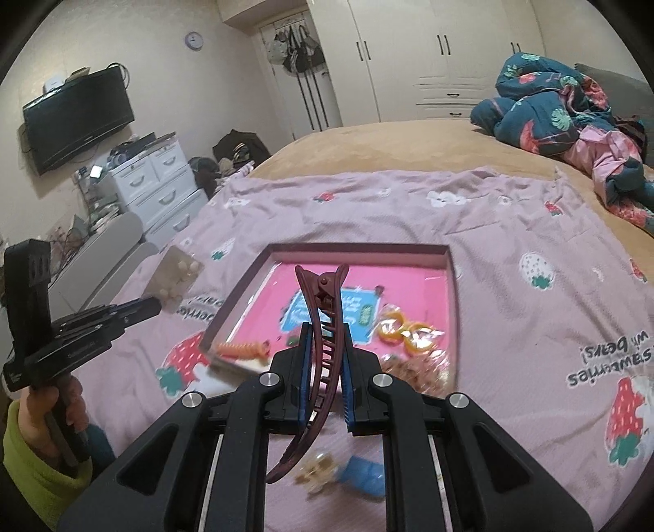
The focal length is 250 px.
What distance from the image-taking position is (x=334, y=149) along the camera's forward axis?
3.400 ft

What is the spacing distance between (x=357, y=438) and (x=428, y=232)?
13.30 inches

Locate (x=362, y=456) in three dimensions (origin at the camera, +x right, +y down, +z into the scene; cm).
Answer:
(3.5, 17.4, 18.5)

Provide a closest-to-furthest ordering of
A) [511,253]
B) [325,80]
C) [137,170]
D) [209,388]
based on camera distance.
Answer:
[209,388] < [511,253] < [137,170] < [325,80]

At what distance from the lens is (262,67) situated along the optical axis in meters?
2.437

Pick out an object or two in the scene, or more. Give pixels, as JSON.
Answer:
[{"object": "orange spiral tie", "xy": [241, 350]}]

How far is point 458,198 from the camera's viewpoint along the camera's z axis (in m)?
0.465

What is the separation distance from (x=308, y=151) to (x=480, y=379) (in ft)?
3.817

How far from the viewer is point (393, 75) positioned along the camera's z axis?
1829mm

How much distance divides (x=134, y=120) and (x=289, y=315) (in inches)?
71.37

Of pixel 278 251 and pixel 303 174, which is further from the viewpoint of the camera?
pixel 303 174

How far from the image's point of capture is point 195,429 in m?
0.050

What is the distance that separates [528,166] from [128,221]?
5.677ft

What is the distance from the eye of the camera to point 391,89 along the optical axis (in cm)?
193.5

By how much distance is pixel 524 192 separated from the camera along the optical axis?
0.432 metres

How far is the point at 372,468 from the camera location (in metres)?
0.158

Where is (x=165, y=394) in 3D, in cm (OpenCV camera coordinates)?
(-22.1, 17.4, 26.6)

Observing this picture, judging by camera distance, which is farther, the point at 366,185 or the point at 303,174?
the point at 303,174
